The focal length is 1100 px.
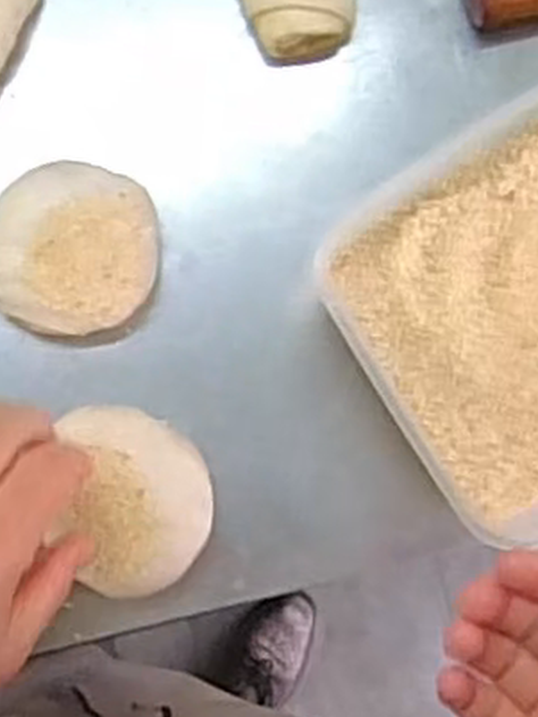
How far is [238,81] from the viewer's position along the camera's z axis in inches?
20.15

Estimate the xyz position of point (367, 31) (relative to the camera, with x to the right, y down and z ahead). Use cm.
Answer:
(4.6, -15.4, 51.3)

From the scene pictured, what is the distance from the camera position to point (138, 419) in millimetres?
469

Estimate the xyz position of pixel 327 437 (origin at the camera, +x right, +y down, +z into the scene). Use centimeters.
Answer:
(2.6, 3.4, 49.6)

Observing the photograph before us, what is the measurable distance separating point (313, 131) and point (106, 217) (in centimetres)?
11.0

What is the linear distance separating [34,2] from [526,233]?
249 millimetres

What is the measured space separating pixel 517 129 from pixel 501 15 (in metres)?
0.074

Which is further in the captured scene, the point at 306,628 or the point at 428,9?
the point at 306,628

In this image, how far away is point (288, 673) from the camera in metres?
1.214

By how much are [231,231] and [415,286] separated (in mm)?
95

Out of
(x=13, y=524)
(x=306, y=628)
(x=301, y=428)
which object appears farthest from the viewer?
(x=306, y=628)

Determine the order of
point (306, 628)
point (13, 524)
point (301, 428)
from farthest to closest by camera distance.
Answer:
point (306, 628)
point (301, 428)
point (13, 524)

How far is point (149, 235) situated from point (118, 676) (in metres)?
0.350

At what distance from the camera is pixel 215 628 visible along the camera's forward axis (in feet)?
4.009

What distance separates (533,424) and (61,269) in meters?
0.206

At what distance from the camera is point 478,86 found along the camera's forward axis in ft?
1.701

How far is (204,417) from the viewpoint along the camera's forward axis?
0.492m

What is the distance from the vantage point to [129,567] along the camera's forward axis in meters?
0.461

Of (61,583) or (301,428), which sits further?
(301,428)

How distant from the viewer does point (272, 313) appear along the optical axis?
50.3 centimetres

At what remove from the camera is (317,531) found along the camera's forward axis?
49.4 cm

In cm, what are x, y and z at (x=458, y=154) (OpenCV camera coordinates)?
(7.8, -8.4, 45.4)
